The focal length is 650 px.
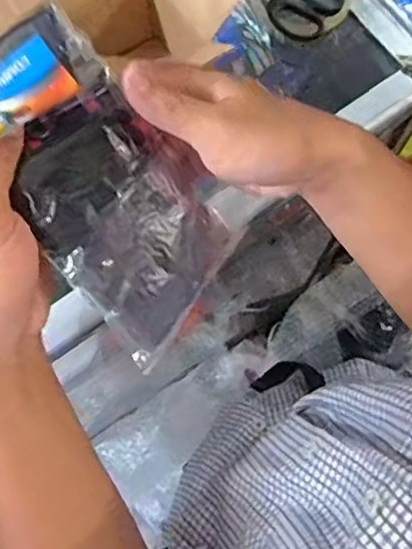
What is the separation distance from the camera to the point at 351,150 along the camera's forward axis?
1.170 ft

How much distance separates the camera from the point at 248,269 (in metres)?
1.201

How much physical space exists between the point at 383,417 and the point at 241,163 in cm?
15.8

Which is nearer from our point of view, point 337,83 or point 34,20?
point 34,20

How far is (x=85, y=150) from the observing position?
0.326 m

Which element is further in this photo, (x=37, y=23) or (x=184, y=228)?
(x=184, y=228)

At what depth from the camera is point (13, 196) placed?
316 mm

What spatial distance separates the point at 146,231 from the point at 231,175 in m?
0.055

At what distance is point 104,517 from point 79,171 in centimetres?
20.1

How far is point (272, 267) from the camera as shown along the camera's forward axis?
3.921ft

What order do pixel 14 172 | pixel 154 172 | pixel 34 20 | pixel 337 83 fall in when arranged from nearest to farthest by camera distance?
pixel 34 20 < pixel 14 172 < pixel 154 172 < pixel 337 83

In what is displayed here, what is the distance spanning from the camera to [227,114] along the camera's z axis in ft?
1.093

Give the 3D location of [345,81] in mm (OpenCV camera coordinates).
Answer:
(129, -179, 594)

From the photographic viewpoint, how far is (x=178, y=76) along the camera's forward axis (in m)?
0.347

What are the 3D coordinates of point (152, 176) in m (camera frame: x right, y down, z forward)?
(-0.029, -0.054, 0.349)

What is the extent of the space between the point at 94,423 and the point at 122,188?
79.3 cm

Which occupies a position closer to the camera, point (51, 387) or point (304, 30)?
point (51, 387)

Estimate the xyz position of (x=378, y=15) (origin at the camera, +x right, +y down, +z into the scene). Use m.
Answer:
(0.150, -0.225, 0.554)

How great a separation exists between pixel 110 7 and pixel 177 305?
24.6 cm

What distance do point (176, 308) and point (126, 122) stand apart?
107 millimetres

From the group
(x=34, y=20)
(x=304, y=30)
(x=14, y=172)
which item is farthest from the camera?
(x=304, y=30)

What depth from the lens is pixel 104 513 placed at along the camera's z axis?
1.255 feet

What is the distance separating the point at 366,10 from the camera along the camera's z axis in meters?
0.551
